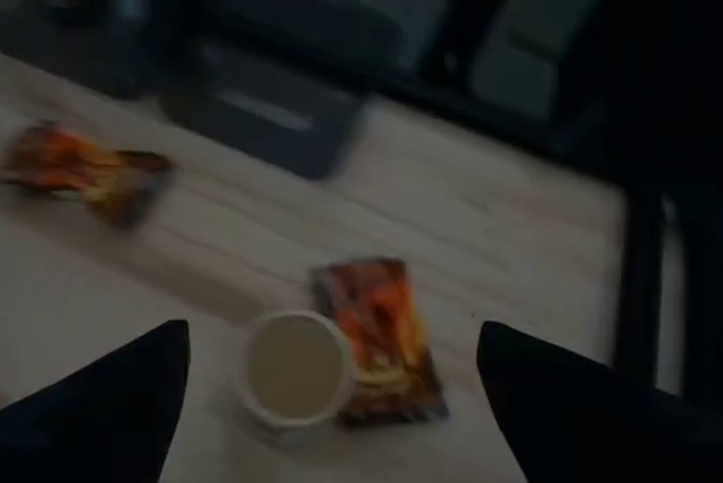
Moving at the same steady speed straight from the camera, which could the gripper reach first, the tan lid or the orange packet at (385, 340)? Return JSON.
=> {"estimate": "the tan lid"}
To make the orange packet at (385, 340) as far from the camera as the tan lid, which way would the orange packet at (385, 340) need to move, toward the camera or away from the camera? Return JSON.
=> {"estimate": "toward the camera"}
